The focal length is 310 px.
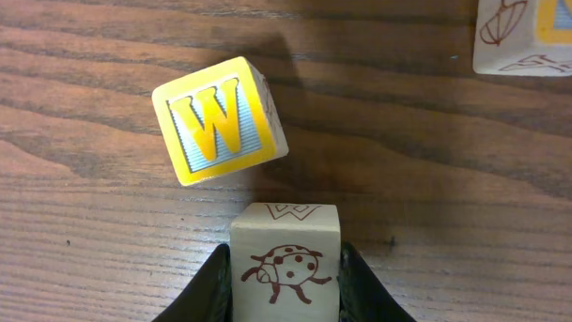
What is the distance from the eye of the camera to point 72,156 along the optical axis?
0.401 feet

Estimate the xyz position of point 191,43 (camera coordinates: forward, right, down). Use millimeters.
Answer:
(114, -36, -44)

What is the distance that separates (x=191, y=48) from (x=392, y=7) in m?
0.07

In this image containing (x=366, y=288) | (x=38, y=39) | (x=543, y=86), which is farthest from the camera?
(x=38, y=39)

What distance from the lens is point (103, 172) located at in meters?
0.12

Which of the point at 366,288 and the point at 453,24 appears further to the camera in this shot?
the point at 453,24

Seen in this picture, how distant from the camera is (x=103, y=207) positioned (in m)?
0.12

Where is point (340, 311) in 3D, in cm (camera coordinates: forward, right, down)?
(8.7, 1.5, 4.3)

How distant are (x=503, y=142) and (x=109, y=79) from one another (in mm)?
146

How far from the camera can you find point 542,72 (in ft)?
0.31

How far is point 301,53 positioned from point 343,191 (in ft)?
0.17

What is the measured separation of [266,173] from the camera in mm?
113

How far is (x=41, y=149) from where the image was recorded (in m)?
0.12

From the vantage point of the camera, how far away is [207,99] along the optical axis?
3.22 inches

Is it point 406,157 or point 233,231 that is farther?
point 406,157

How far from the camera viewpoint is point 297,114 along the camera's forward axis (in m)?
0.11

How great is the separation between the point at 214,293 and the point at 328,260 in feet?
0.10

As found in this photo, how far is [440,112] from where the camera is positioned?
10.5 centimetres

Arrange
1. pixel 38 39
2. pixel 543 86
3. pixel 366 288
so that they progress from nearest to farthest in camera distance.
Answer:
pixel 366 288
pixel 543 86
pixel 38 39

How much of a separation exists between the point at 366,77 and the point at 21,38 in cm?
14.0

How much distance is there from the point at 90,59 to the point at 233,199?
0.08 meters

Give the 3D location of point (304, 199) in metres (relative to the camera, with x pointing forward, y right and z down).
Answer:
(0.112, 0.007, 0.014)
